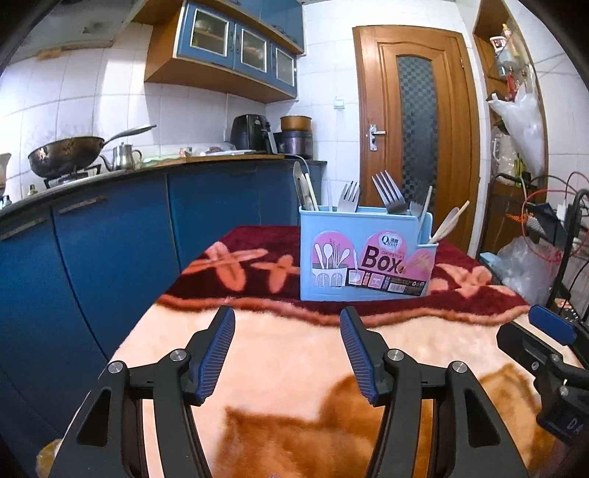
The distance between the lens and the small kettle near (123, 156) is 75.2 centimetres.
From where the picture was taken, point (255, 370) is about 18.0 centimetres away.
In this image, the depth of the light blue utensil box near (363, 254) is roughly 26.1 centimetres.
From the camera's viewpoint, the closer of point (337, 90) and the wooden door near (416, 121) is the wooden door near (416, 121).
The plush blanket near (287, 353) lies at roughly 19.8 centimetres from the camera.
The z-distance from the camera to point (271, 338) is 21.8 centimetres.
